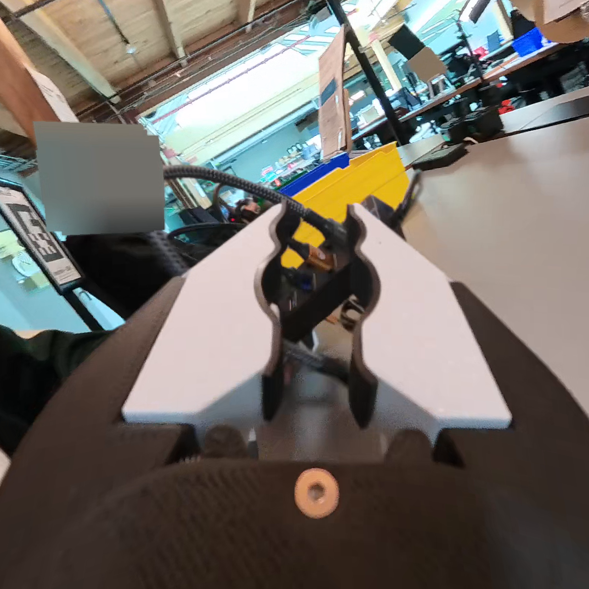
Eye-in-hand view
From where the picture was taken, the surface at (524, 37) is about 177.5 cm away.
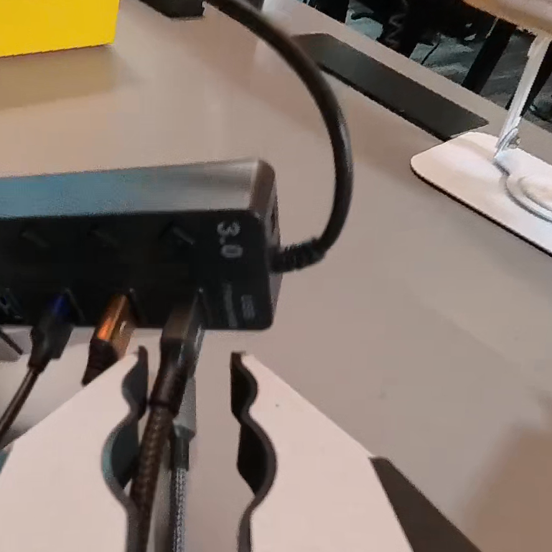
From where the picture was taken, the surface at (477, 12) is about 202.7 cm away.
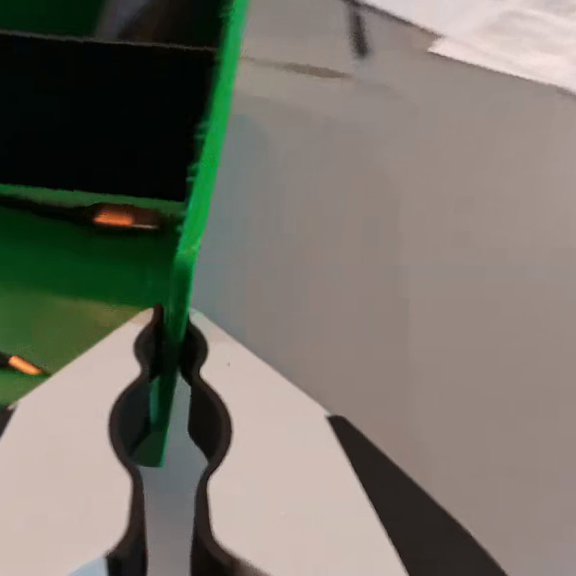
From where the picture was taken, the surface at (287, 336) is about 23.3 cm away.
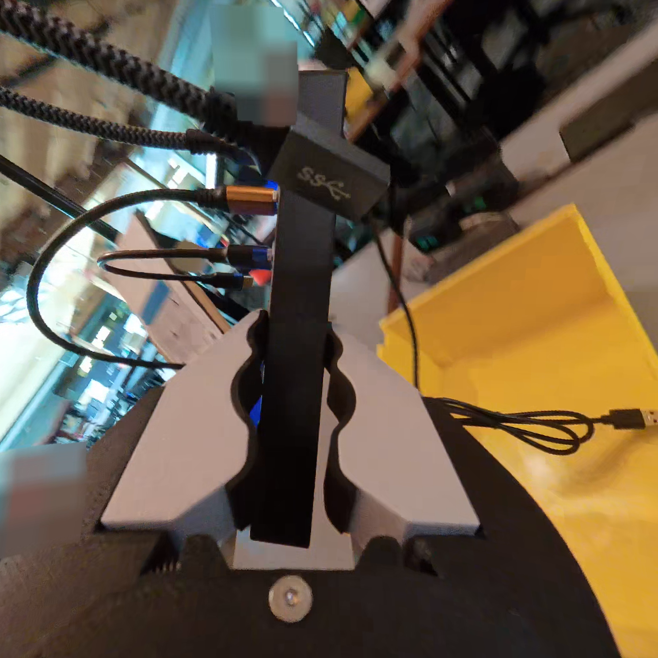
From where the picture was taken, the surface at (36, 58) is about 381.0 cm away.
